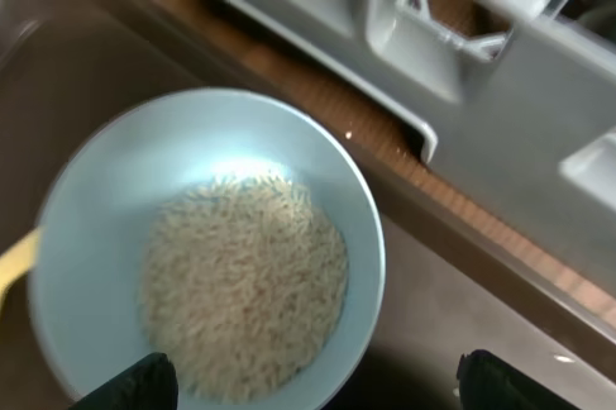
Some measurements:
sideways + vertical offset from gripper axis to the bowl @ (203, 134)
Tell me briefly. Move 4.3 centimetres to the left and 3.4 centimetres up.
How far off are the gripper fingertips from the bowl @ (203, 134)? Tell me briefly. Around 10.6 centimetres to the bowl @ (203, 134).
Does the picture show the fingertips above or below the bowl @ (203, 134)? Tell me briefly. In the picture, the fingertips are below the bowl @ (203, 134).
